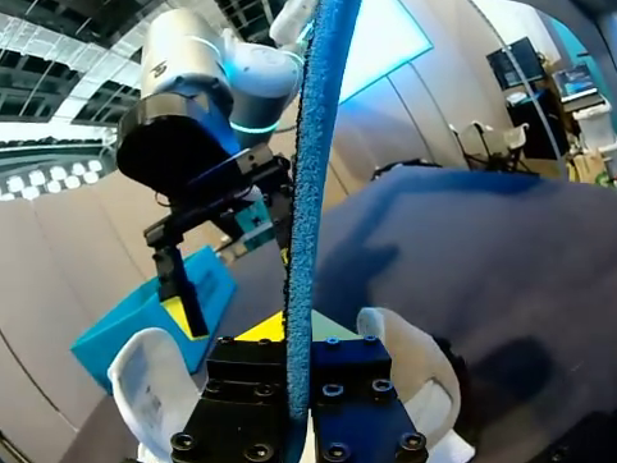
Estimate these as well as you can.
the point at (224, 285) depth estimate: 0.66 meters
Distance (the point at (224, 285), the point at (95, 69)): 5.10 meters
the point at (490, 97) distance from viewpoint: 1.80 meters
